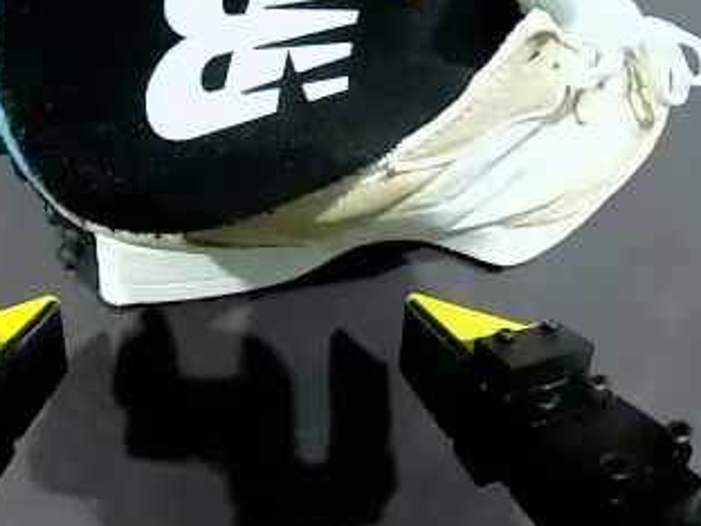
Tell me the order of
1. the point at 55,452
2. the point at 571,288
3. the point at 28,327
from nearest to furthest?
the point at 28,327, the point at 55,452, the point at 571,288

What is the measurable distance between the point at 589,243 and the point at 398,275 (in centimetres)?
10.0

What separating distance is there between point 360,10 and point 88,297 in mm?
149

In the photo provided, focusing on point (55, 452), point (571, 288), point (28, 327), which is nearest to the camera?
point (28, 327)

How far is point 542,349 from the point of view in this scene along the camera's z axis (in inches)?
3.16

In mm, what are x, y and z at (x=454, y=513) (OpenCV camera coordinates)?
(48, 106, 176)

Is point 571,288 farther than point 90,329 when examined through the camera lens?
Yes

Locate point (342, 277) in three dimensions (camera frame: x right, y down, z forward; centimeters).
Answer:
(-0.3, 0.6, 18.7)

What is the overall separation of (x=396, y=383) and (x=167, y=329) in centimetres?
9.0

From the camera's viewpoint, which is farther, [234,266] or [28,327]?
[234,266]

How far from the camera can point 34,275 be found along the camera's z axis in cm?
16.4

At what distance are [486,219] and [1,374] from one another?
139 millimetres

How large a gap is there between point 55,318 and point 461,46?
11.8 centimetres

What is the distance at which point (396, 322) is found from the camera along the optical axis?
188mm

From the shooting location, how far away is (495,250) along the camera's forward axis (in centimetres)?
18.1

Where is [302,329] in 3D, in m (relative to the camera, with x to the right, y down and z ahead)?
(-0.017, 0.025, 0.181)

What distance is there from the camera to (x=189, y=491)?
160mm

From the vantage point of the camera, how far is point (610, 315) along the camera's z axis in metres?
0.206

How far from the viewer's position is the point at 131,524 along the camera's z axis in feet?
0.501

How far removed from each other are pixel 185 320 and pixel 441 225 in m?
0.099

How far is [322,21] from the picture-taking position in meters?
0.076

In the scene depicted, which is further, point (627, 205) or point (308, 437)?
point (627, 205)

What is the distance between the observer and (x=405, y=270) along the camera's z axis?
0.632 ft
